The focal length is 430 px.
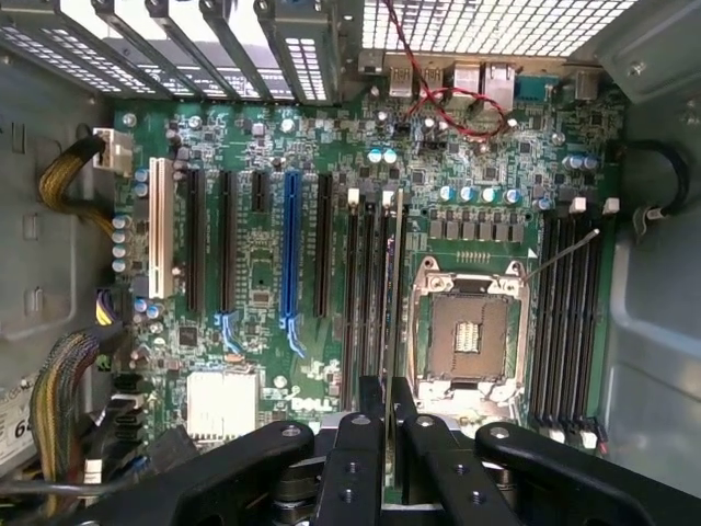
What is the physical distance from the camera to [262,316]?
11.08 inches

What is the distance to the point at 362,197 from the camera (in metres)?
0.27

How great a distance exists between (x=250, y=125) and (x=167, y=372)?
0.17 metres

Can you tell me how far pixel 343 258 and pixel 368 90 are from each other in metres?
0.11

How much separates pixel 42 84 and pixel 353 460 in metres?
0.24

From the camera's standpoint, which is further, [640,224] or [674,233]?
[640,224]

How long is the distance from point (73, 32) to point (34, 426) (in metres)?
0.18

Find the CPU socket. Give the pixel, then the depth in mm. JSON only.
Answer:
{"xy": [472, 328], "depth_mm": 279}

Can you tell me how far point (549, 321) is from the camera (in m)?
0.28

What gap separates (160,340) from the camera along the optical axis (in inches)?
11.13

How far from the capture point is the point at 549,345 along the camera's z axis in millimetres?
281

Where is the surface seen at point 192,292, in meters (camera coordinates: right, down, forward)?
(-0.099, 0.015, 0.272)

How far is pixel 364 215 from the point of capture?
0.27 meters

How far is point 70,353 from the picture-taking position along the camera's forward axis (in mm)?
203

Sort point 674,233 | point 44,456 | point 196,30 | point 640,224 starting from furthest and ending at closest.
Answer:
1. point 640,224
2. point 674,233
3. point 44,456
4. point 196,30

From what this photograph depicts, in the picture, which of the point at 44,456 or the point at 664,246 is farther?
the point at 664,246

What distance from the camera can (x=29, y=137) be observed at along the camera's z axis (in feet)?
0.70

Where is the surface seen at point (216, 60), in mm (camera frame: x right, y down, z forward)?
(-64, -100, 206)

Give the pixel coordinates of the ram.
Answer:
(393,296)
